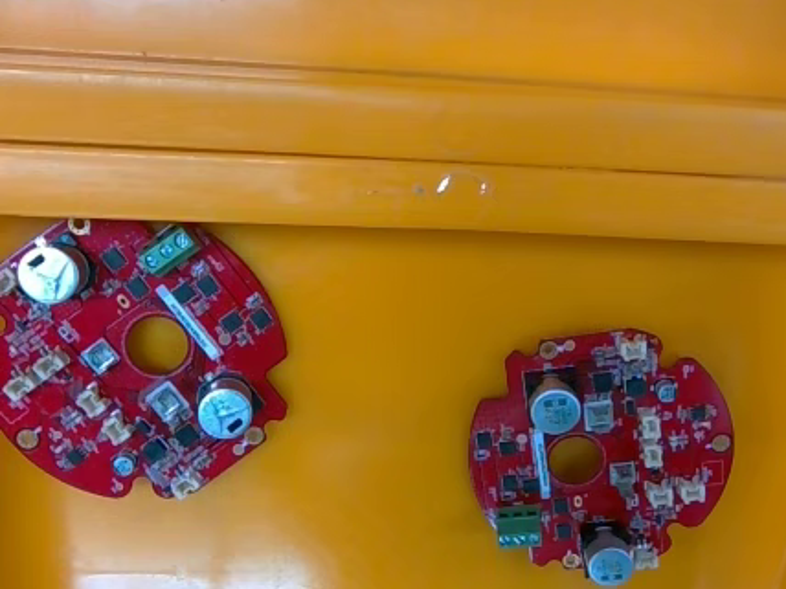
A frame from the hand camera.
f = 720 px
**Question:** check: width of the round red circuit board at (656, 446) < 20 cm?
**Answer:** yes

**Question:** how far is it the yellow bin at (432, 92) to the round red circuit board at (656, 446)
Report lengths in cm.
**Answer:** Around 14.6 cm, point to point.

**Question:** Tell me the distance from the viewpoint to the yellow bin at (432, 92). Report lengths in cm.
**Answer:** It's 15.5 cm away.

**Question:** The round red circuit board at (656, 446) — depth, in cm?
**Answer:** Somewhere near 24.4 cm.

